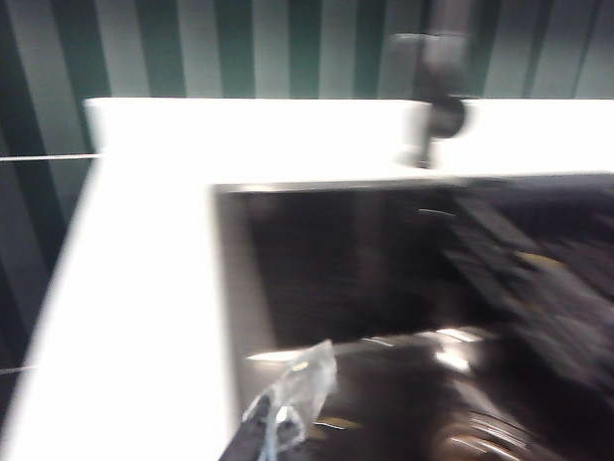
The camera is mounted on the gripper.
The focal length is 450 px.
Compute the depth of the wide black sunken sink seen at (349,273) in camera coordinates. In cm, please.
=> The range from the camera to the wide black sunken sink seen at (349,273) is 49.2 cm.
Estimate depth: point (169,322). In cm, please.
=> The camera sees point (169,322) at a depth of 25.8 cm.
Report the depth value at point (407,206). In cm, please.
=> The estimated depth of point (407,206) from the camera is 47.2 cm.
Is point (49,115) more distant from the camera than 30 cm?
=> yes
